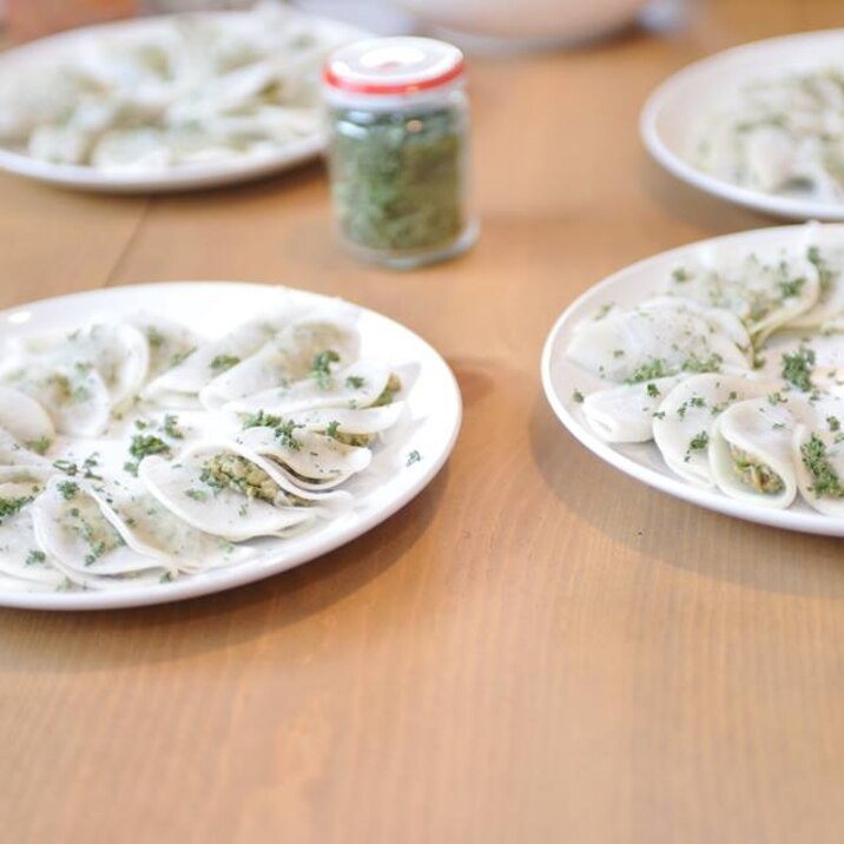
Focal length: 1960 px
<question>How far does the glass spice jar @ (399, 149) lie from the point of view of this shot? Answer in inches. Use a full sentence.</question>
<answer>The glass spice jar @ (399, 149) lies at roughly 30.9 in from the camera.</answer>
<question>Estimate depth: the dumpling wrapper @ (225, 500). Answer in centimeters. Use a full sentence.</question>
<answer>Looking through the camera, the dumpling wrapper @ (225, 500) is about 65.0 cm away.</answer>
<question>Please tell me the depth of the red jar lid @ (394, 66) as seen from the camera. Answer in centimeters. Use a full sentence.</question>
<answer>The estimated depth of the red jar lid @ (394, 66) from the camera is 77.8 cm.</answer>
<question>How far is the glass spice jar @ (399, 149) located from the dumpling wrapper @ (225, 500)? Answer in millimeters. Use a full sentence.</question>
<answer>A straight line from the glass spice jar @ (399, 149) to the dumpling wrapper @ (225, 500) would be 200 mm long.</answer>
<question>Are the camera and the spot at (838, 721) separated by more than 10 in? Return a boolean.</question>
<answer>True</answer>
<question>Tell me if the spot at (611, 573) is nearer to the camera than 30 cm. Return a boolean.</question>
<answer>False</answer>
